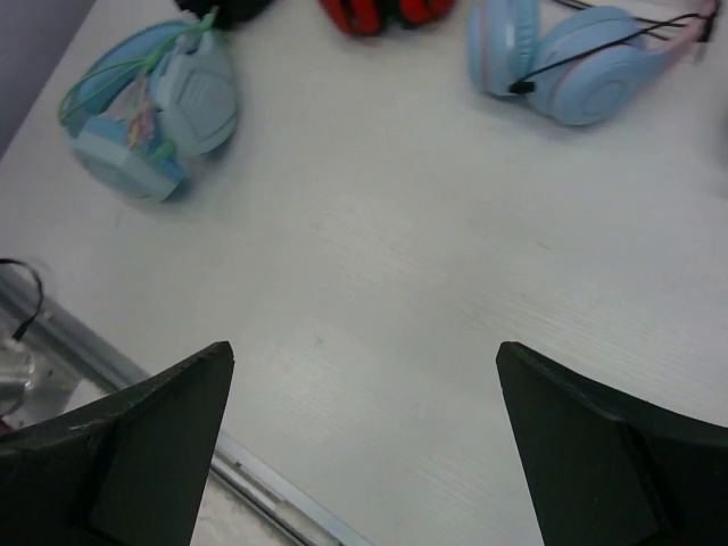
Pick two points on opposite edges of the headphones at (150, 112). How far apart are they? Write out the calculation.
Physical span ≈ 18.0 cm
Opposite edges: (87, 170), (220, 49)
Span in the image = √((220 − 87)² + (170 − 49)²) = 180 px
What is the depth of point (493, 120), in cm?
40.0
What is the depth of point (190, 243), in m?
0.473
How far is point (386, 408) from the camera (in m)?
0.368
